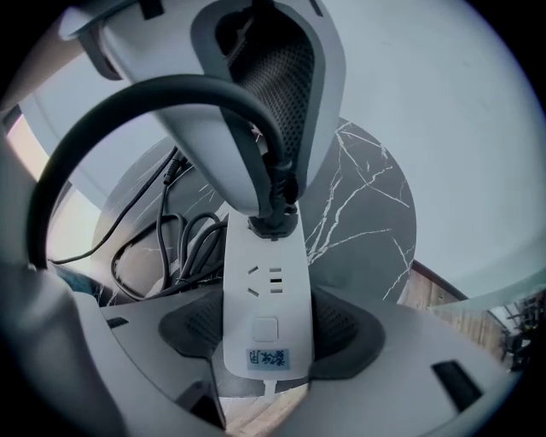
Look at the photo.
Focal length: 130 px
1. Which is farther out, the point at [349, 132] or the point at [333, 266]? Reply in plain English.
Between the point at [349, 132] and the point at [333, 266], the object deeper in the scene is the point at [349, 132].
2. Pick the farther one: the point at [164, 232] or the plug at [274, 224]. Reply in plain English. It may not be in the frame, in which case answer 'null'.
From the camera's viewpoint, the farther of the point at [164, 232] and the plug at [274, 224] is the point at [164, 232].
